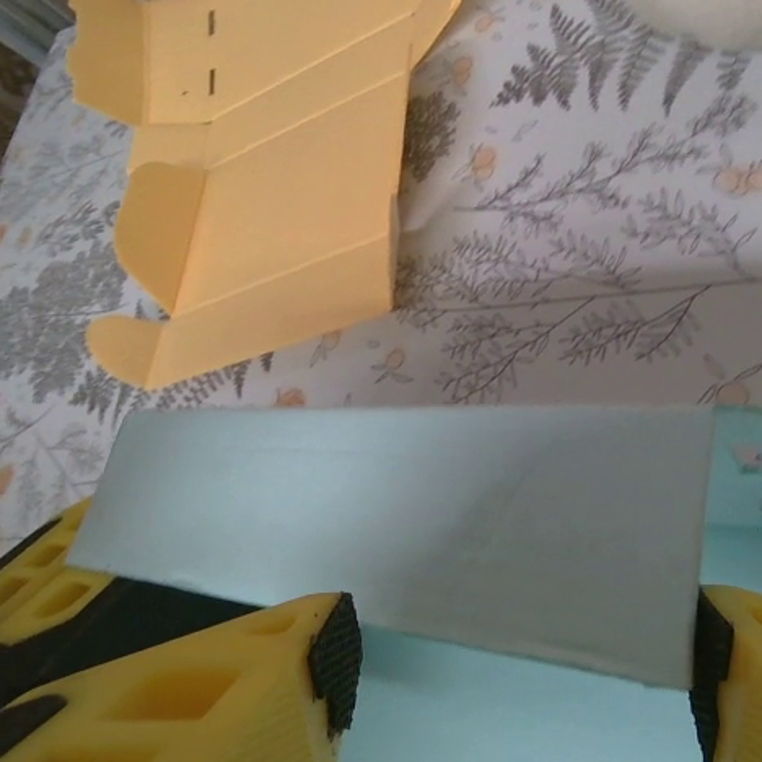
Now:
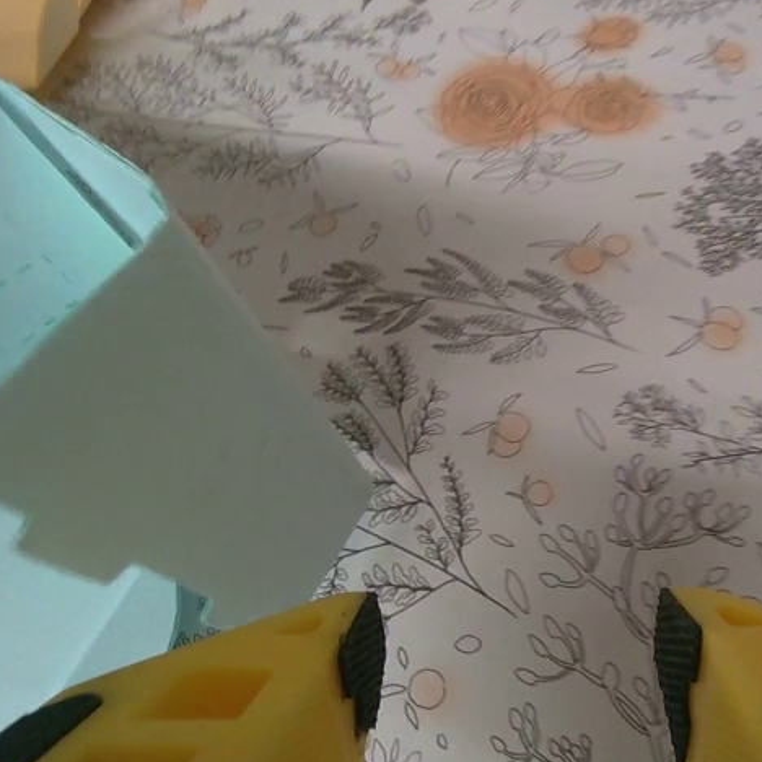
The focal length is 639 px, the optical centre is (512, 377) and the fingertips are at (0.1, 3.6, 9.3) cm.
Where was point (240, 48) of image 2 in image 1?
[551, 201]
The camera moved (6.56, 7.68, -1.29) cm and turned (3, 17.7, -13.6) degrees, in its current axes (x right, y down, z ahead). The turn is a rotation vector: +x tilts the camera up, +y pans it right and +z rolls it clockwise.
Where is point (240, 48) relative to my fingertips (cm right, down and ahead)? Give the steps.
In image 1: (551, 201)
Lens distortion: small
Corrected for the turn = (551, 201) rotated by (-3, -17.7, 13.6) degrees = (390, 224)
Parallax in y = 224 - 48 = 176 px
Pixels from centre = 224 - 377 = -153 px
Depth = (focal length * move down - pixels from centre * move ahead) / parallax = (639 * 7.68 - (-153) * (-1.29)) / 176 = (4907.52 - 197.37) / 176 = 4710.15 / 176 = 26.8 cm
Right of the camera ~ -11.6 cm
Down from the camera ~ -14.0 cm
Offset = (right, down, depth) - fingertips = (-11.6, -14.0, 26.8) - (0.1, 3.6, 9.3) = (-11.7, -17.6, 17.5) cm
Between the fingers? no
